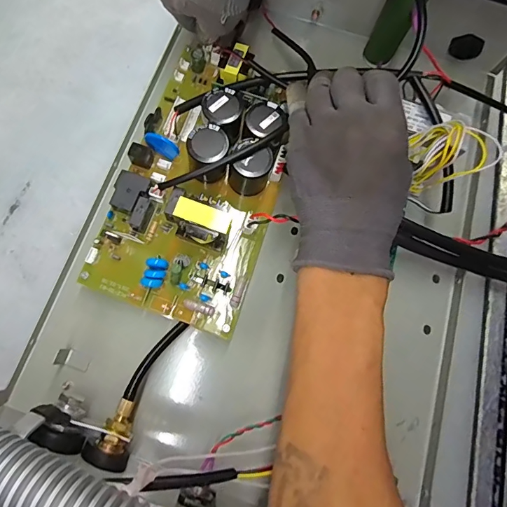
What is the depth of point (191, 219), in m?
0.324
